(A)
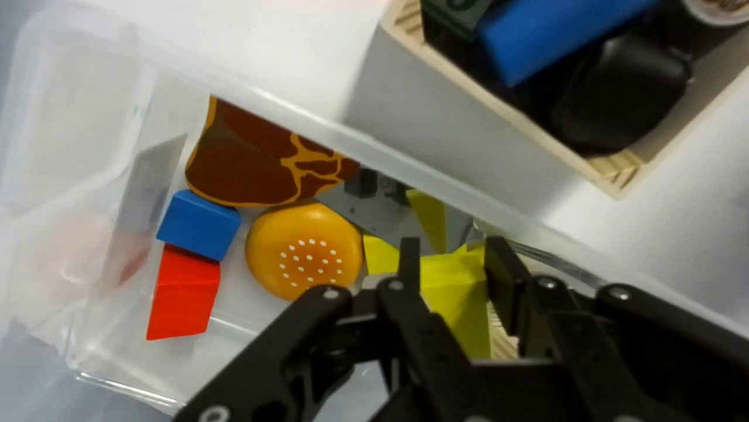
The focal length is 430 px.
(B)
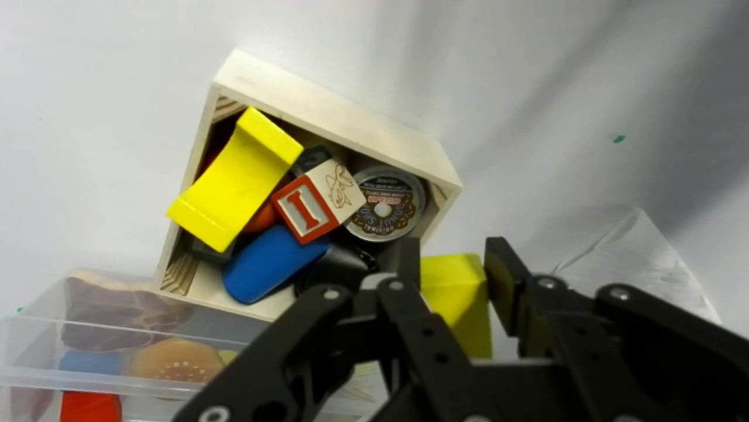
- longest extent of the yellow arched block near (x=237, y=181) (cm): 6.2
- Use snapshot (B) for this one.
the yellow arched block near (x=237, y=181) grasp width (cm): 3.0
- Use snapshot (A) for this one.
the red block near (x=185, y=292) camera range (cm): 23.4
